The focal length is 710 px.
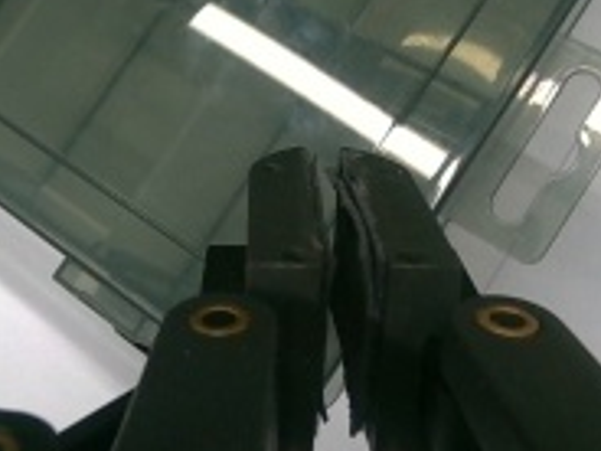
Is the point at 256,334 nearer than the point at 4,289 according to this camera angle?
Yes

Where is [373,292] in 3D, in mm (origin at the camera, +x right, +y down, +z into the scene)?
(8, 8, 82)

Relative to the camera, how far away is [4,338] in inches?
7.15

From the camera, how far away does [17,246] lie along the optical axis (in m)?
0.19

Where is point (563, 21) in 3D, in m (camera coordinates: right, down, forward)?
(0.047, -0.036, 0.127)

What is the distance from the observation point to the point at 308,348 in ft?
0.27

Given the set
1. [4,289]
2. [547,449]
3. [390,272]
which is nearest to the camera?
[547,449]

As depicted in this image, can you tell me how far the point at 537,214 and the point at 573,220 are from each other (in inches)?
1.48

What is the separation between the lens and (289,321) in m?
0.08

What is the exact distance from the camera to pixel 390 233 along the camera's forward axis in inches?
3.37

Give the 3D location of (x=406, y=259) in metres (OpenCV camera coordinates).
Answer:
(0.012, 0.004, 0.080)

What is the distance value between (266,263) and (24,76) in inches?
4.01

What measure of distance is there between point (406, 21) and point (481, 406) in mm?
130

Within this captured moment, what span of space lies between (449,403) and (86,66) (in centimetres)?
13.0

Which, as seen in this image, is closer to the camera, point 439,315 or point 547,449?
point 547,449

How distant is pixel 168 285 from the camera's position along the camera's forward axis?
121mm

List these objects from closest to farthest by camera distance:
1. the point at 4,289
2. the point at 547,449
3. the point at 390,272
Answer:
the point at 547,449
the point at 390,272
the point at 4,289

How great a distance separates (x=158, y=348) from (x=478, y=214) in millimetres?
77

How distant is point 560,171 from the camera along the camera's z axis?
129mm

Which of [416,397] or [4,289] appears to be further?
[4,289]

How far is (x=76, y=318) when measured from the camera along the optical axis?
179 mm

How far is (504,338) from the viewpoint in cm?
7.1
